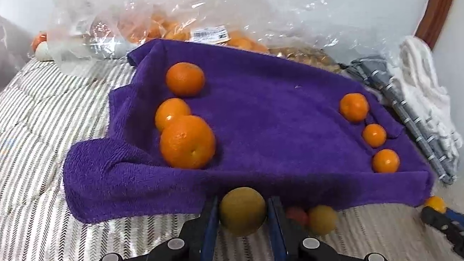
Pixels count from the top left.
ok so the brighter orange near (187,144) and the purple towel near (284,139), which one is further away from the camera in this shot The purple towel.
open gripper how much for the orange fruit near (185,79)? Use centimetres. 4.1cm.
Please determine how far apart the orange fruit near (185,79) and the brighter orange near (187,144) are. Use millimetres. 94mm.
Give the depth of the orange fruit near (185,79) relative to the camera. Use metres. 0.205m.
